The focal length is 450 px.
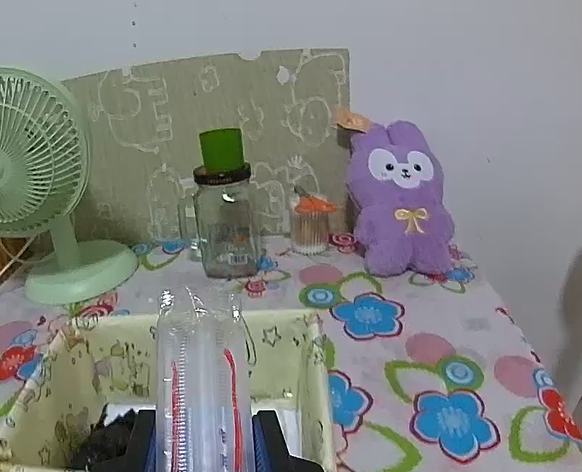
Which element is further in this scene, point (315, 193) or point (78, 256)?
point (315, 193)

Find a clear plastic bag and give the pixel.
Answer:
(205,468)

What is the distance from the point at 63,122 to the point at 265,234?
36.3cm

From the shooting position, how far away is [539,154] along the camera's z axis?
66.7 centimetres

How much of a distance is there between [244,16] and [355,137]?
231 millimetres

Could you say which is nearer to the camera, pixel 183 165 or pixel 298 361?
pixel 298 361

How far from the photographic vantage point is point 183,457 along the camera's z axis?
8.9 cm

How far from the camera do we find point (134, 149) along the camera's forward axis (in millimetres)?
648

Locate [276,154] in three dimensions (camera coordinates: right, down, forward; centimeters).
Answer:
(-1.9, -12.2, 66.3)

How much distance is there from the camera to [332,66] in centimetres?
61.4

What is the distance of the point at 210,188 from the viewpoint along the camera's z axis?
0.533 metres

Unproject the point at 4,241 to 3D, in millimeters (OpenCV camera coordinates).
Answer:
(-478, -6, 645)

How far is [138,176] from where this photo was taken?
66.4 centimetres

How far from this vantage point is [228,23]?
58.3 cm

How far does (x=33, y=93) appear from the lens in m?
0.403

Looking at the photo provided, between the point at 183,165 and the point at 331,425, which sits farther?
the point at 183,165

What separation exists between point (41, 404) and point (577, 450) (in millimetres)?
425

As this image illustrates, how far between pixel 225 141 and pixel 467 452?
1.364 ft
